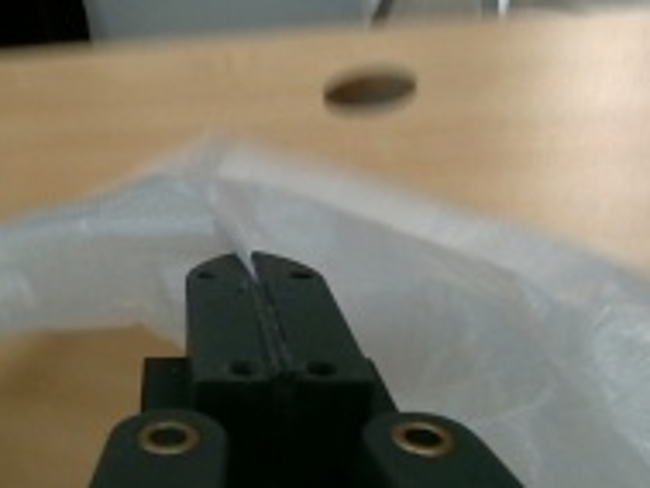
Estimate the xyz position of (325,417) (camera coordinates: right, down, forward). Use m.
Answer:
(0.000, 0.019, 0.081)

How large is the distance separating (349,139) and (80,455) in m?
0.20

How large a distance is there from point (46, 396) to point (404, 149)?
0.646 feet

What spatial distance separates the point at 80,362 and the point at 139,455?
8.61 inches

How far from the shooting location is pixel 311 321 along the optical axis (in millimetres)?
95

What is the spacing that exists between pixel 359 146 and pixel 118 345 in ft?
0.51

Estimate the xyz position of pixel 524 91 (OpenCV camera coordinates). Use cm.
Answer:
(9.4, -7.4, 39.0)

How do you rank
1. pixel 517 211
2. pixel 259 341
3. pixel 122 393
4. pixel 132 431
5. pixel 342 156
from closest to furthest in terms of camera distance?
pixel 132 431
pixel 259 341
pixel 122 393
pixel 517 211
pixel 342 156

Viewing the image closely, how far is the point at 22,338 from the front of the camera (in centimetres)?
28.4

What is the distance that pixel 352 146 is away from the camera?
0.37 metres

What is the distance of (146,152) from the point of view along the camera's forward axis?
0.39 m

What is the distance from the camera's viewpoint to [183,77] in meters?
0.46

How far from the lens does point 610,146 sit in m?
0.34

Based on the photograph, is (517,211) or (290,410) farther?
(517,211)

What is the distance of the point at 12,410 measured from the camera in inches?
9.95

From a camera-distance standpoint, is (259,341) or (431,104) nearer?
(259,341)

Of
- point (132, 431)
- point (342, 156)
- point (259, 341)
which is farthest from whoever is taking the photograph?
point (342, 156)

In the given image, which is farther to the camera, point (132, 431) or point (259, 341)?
point (259, 341)

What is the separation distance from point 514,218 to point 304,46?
8.31 inches

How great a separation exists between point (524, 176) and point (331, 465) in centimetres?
26.7

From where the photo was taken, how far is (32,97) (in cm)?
47.1

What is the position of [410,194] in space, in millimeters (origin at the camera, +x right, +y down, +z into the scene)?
(35, -21, 331)

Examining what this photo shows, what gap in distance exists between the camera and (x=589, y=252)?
0.26 metres
